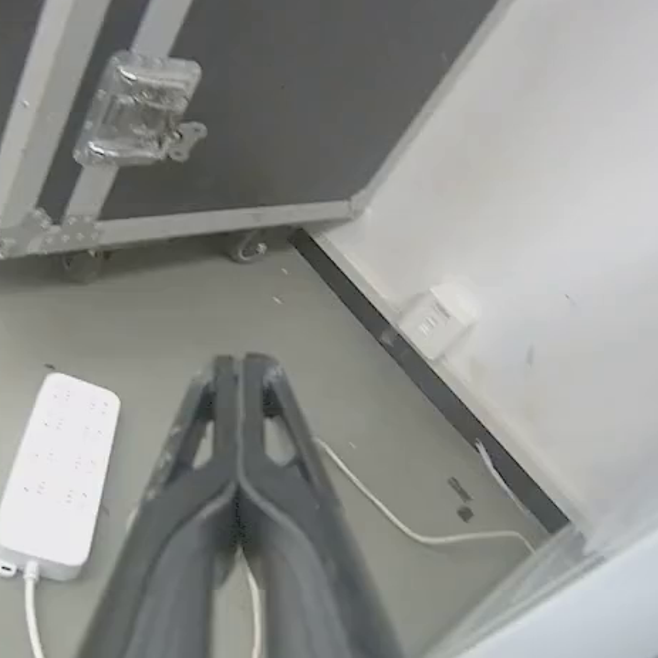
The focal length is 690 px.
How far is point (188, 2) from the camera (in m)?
0.639
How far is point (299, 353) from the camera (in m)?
1.126
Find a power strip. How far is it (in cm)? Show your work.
Location: (40, 540)
Endpoints: (11, 468), (101, 496)
Span in pixels = √((101 - 11)² + (496 - 468)²) = 94 px
Actual span ≈ 9.6 cm
Depth = focal length · actual span / span in pixels = 690 · 9.6 / 94 = 70.5 cm
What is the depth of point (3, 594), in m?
0.646
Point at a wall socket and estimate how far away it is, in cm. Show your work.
Location: (438, 320)
Endpoints: (412, 345), (464, 293)
Span in pixels = √((464 - 412)² + (345 - 293)²) = 74 px
Actual span ≈ 12.5 cm
Depth = focal length · actual span / span in pixels = 690 · 12.5 / 74 = 116.6 cm
